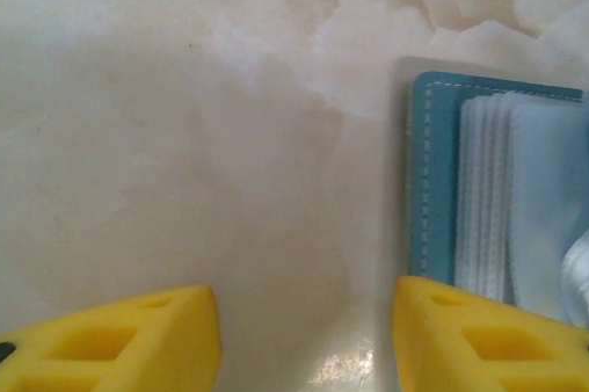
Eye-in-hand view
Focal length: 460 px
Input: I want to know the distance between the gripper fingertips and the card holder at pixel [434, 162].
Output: approx 4.3cm
